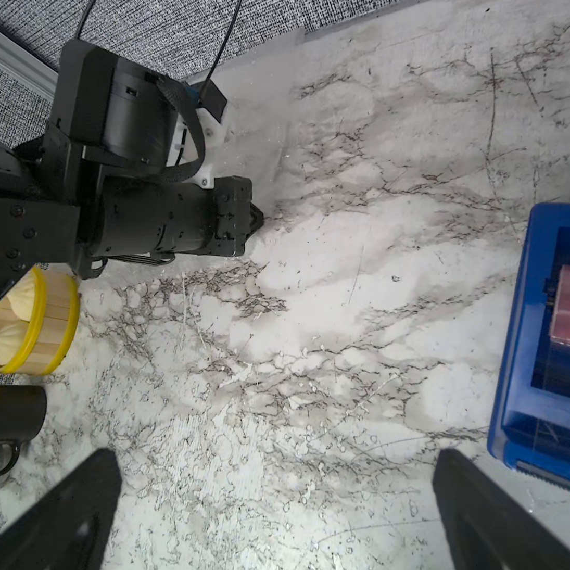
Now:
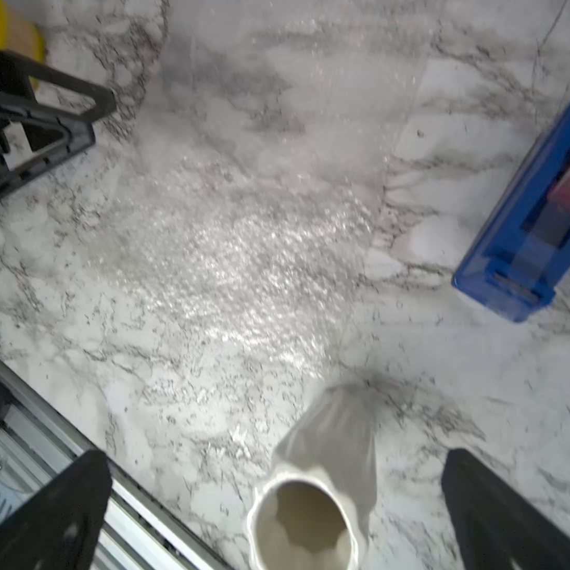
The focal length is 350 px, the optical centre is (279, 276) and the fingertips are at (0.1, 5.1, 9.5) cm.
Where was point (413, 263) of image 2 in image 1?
[436, 432]
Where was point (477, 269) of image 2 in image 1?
[506, 441]
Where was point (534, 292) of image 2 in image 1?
out of view
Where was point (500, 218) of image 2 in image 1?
[506, 375]
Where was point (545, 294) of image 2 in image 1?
out of view
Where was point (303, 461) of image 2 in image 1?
out of view
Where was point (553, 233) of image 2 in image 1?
out of view
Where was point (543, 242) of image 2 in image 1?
[568, 398]
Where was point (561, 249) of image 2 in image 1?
out of view
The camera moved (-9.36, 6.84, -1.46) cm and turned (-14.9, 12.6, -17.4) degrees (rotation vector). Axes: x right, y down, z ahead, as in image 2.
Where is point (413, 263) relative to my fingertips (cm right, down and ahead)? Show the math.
Match in image 1: (436, 432)
Lens distortion: small
Without the rotation = (436, 432) rotated by (14.9, -12.6, 17.4) degrees = (310, 351)
Shift in x = 310 − 413 = -103 px
Pixels from centre = 310 − 279 = 31 px
Depth = (focal length × move right − pixels from centre × move ahead) / shift = (350 × (-9.36) − 31 × (-1.46)) / (-103) = (-3276 − (-45.26)) / (-103) = -3230.74 / (-103) = 31.4 cm
Right of the camera = (x − centre x) × depth / focal length = (413 − 279) × 31.4 / 350 = 12.0 cm
Down from the camera = (y − centre y) × depth / focal length = (263 − 276) × 31.4 / 350 = -1.2 cm
Offset = (right, down, depth) − fingertips = (12.0, -1.2, 31.4) − (0.1, 5.1, 9.5) = (11.9, -6.3, 21.9) cm
Is that point where the fingertips would close? no
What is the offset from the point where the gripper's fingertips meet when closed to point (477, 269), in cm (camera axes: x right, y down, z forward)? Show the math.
Match in image 1: (506, 441)
Lens distortion: small
Without the rotation = (506, 441) rotated by (14.9, -12.6, 17.4) degrees = (360, 369)
Shift in x = 360 − 477 = -117 px
Pixels from centre = 360 − 279 = 81 px
Depth = (focal length × move right − pixels from centre × move ahead) / shift = (350 × (-9.36) − 81 × (-1.46)) / (-117) = (-3276 − (-118.26)) / (-117) = -3157.74 / (-117) = 27.0 cm
Right of the camera = (x − centre x) × depth / focal length = (477 − 279) × 27.0 / 350 = 15.3 cm
Down from the camera = (y − centre y) × depth / focal length = (269 − 276) × 27.0 / 350 = -0.5 cm
Offset = (right, down, depth) − fingertips = (15.3, -0.5, 27.0) − (0.1, 5.1, 9.5) = (15.2, -5.6, 17.5) cm
Is that point where the fingertips would close? no
